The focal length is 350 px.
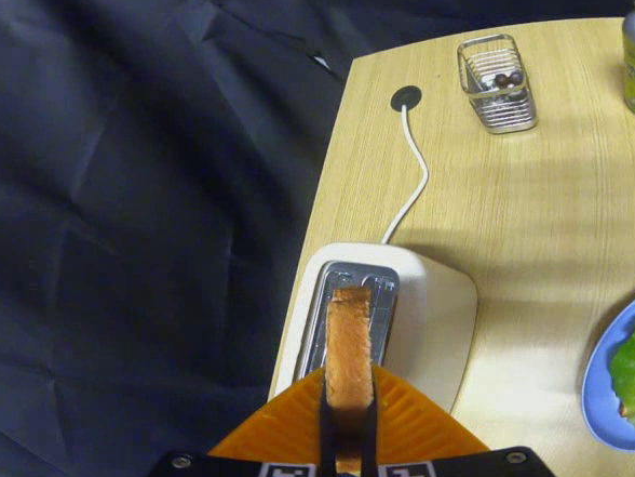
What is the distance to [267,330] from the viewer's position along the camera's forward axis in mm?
861

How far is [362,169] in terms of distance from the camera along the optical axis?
56.5 cm

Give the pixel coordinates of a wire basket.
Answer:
[497, 84]

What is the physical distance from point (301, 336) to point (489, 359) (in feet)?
0.707

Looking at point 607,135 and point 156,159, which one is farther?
point 156,159

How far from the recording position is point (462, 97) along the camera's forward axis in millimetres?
469

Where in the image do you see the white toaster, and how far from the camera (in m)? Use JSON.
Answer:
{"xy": [432, 315], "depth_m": 0.257}

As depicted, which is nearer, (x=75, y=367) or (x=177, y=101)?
(x=75, y=367)

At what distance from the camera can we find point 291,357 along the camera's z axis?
324 mm

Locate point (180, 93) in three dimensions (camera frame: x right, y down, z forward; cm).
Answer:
(-34.5, -40.1, 76.0)

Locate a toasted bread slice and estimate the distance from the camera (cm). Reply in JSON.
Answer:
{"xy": [349, 347], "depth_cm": 11.9}

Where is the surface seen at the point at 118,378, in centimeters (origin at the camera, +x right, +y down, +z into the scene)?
(-39.3, 31.0, 56.0)

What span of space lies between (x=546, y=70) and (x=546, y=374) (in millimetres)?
464

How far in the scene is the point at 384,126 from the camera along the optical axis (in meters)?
0.559

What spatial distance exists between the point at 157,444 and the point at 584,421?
752mm

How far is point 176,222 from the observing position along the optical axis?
28.92 inches

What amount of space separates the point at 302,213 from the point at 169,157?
1.434 feet

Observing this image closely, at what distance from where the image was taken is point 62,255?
1.763 ft

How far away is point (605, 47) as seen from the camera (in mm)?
308

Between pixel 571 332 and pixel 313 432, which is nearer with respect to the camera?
pixel 313 432
